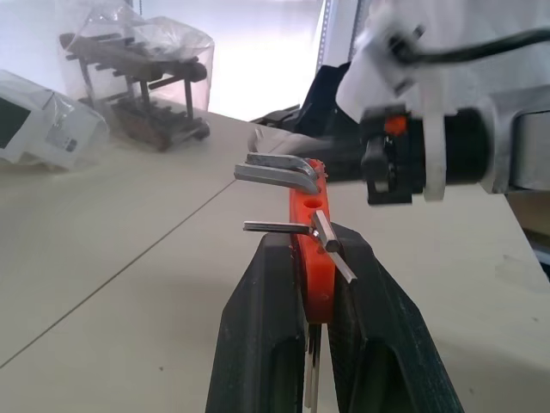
**Question:** In this image, is point (45, 101) over 58 cm away from the camera? (Y/N)
**Answer:** N

**Question:** What's the distance to point (54, 95) from the camera position, in centimetres?
**Answer:** around 37.4 cm

**Question:** What's the distance from my viewpoint to point (423, 118), in centimetres?
**Answer:** around 17.8 cm

**Question:** I'd like to know the distance between point (370, 273) and point (437, 184). (Unit: centimetres)
**Answer:** around 13.6 cm

